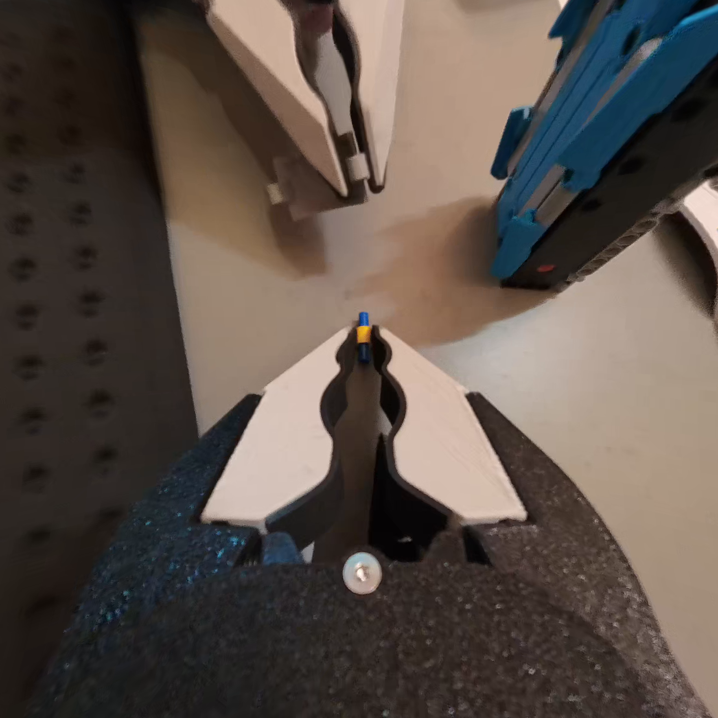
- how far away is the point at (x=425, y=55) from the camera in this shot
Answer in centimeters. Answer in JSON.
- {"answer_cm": 20.3}
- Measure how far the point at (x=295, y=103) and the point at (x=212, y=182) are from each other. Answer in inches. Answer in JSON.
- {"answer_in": 3.5}
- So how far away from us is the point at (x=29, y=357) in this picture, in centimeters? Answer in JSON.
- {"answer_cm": 13.1}
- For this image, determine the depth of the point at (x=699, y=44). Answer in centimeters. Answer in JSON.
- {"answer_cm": 6.5}
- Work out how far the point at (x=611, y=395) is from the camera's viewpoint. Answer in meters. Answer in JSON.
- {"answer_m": 0.153}
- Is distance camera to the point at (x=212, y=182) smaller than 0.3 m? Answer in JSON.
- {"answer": true}
